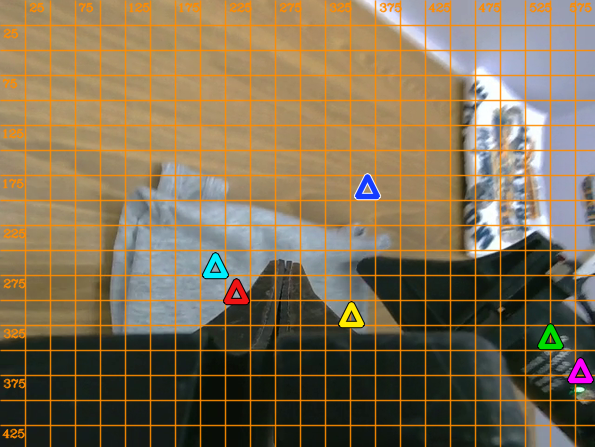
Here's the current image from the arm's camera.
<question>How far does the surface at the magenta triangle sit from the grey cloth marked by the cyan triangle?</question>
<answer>approximately 8.5 inches</answer>
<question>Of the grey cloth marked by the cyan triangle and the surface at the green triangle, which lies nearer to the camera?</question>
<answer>the surface at the green triangle</answer>
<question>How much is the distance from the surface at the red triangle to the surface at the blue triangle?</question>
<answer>approximately 7.3 inches</answer>
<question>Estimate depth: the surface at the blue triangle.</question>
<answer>approximately 14.7 inches</answer>
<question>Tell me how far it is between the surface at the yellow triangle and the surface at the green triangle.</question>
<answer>approximately 6.4 inches</answer>
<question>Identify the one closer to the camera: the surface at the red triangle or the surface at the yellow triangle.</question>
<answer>the surface at the red triangle</answer>
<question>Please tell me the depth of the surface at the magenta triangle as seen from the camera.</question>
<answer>approximately 7.3 inches</answer>
